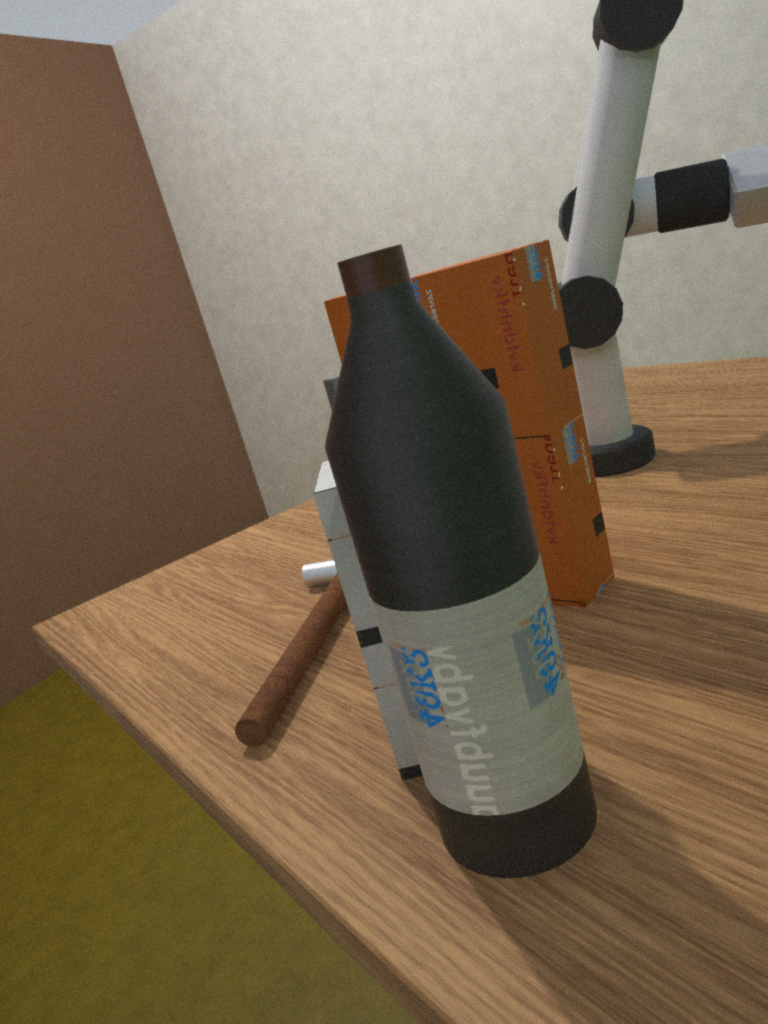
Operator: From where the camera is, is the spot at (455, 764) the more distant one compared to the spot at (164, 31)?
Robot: no
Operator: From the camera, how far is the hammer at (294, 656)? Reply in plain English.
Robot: The estimated depth of the hammer at (294, 656) from the camera is 25.3 in.
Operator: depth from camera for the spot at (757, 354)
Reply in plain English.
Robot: From the viewpoint of this photo, the spot at (757, 354) is 106.5 in away.
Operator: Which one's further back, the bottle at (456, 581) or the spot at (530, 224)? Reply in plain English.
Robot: Between the spot at (530, 224) and the bottle at (456, 581), the one that lies farther from the camera is the spot at (530, 224).
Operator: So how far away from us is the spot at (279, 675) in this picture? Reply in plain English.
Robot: The depth of the spot at (279, 675) is 24.2 in.
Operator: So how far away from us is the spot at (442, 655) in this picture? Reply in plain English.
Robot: In camera coordinates, the spot at (442, 655) has a depth of 13.9 in.
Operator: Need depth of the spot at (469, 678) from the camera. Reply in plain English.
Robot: The picture puts the spot at (469, 678) at a depth of 14.0 in.
